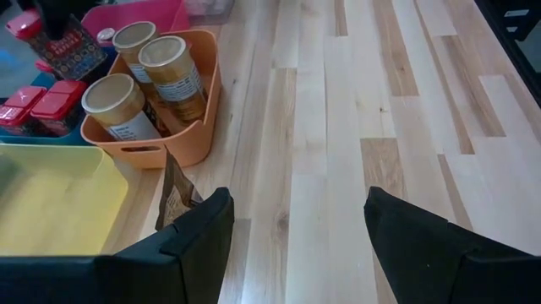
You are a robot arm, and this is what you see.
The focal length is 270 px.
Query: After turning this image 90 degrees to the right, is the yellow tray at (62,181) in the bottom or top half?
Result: Top
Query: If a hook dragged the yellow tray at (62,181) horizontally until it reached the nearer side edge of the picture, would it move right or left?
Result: Left
